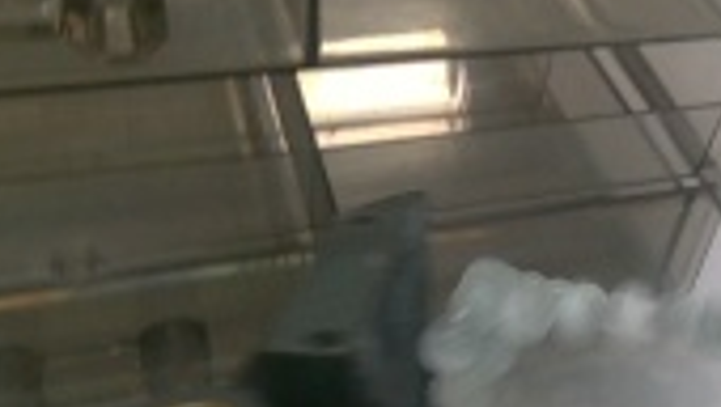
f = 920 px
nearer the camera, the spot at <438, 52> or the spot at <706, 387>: the spot at <438, 52>
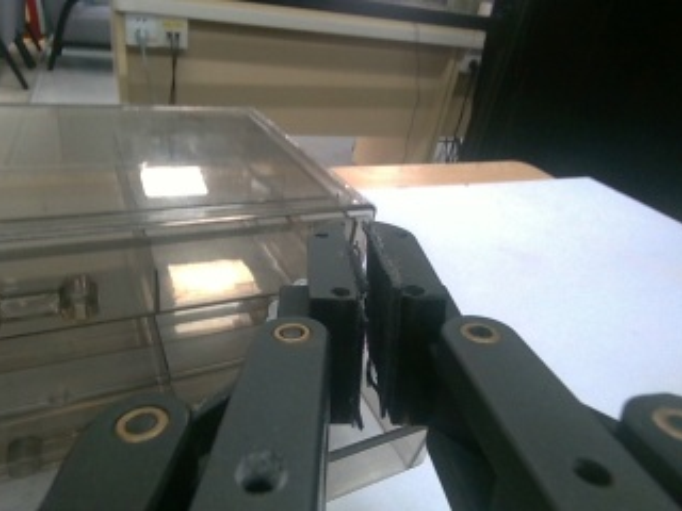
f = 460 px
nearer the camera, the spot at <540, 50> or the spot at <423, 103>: the spot at <540, 50>
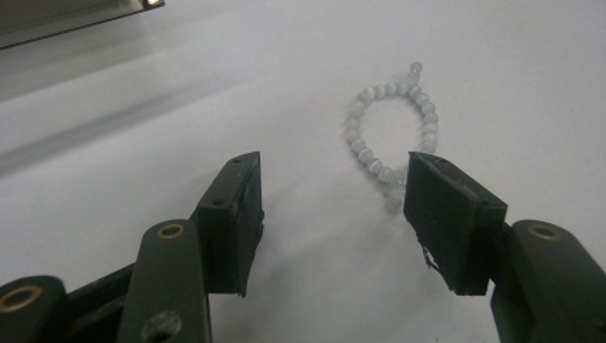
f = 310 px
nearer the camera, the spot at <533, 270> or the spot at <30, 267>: the spot at <533, 270>
